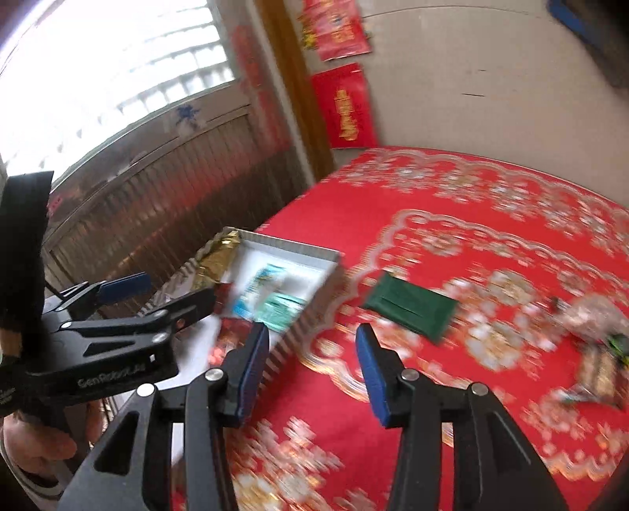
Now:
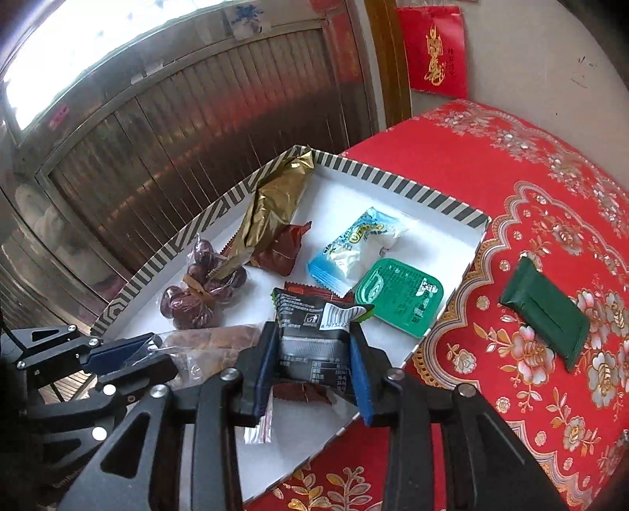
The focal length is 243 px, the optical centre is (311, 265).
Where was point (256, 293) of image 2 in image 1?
[204, 327]
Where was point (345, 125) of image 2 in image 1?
[278, 191]
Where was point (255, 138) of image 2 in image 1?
[205, 216]
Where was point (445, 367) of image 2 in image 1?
[318, 354]
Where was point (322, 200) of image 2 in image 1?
[246, 262]
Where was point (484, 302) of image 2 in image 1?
[346, 309]
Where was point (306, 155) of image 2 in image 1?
[234, 234]
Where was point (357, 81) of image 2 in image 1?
[283, 151]
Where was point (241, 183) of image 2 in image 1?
[192, 259]
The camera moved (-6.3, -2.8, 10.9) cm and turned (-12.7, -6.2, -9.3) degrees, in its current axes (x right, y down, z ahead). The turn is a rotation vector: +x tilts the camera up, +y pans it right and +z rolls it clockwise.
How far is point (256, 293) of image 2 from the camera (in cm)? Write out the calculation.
Same point in image 1: (204, 327)
Lens distortion: too large to triangulate
Depth by eye ≈ 19.2 cm
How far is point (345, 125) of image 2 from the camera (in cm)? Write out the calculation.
Same point in image 1: (278, 191)
Lens distortion: too large to triangulate
Depth by eye ≈ 53.0 cm
